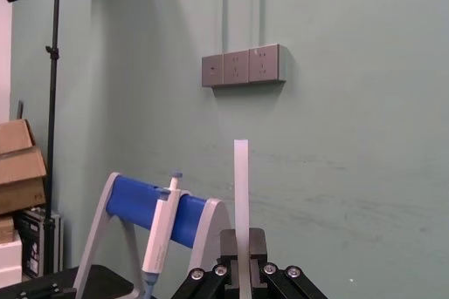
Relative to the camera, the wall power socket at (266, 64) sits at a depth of 82.5 centimeters.
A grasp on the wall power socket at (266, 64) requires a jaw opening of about 8.8 centimeters.
